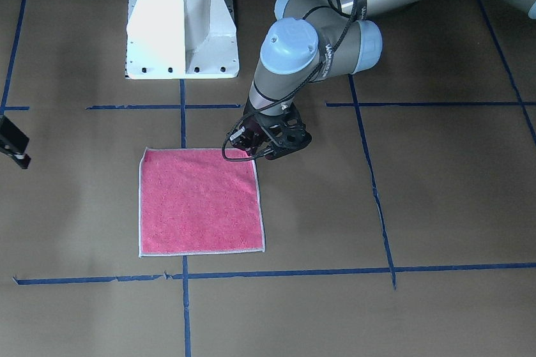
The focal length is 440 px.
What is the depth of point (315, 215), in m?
0.900
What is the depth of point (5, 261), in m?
0.833
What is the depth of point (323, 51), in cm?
66.8
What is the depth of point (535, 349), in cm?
80.8
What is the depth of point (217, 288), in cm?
82.8
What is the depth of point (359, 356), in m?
0.787
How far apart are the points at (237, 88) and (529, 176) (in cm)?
67.1
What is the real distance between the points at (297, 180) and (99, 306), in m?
0.471
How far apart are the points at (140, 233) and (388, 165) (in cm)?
55.1
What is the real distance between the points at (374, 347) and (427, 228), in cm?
27.6
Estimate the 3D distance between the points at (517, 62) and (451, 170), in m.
0.392
